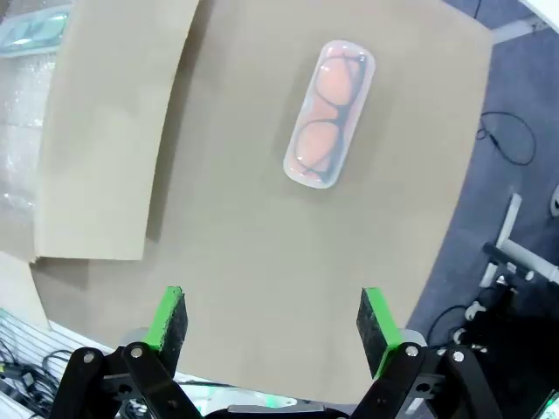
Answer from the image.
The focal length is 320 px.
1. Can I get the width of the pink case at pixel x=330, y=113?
about 65 millimetres
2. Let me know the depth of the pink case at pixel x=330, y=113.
about 335 millimetres
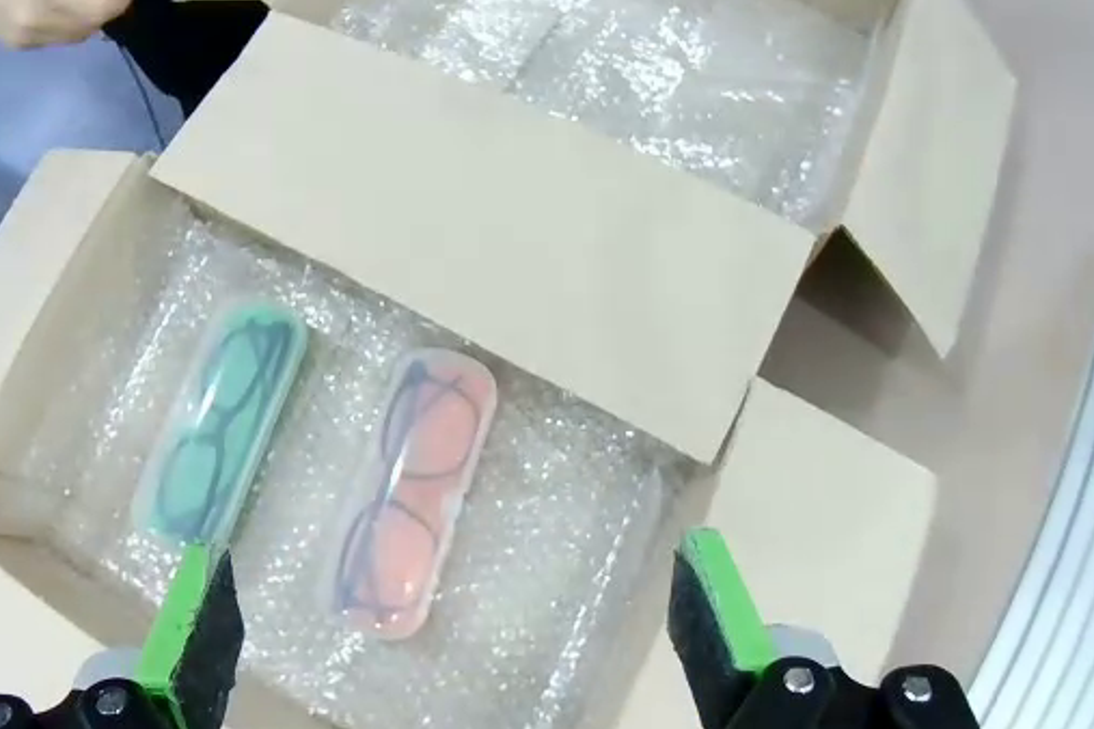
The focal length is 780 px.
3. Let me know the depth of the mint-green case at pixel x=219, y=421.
about 448 millimetres
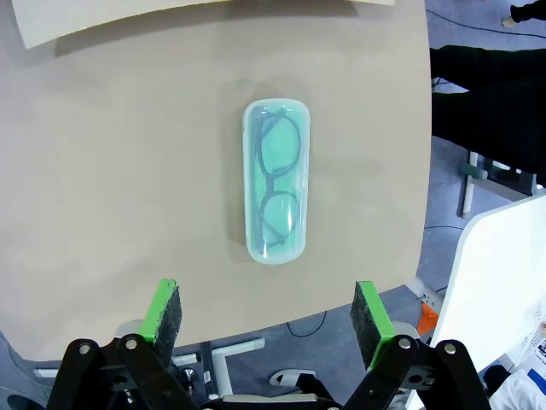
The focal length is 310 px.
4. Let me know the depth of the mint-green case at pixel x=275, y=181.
about 289 millimetres
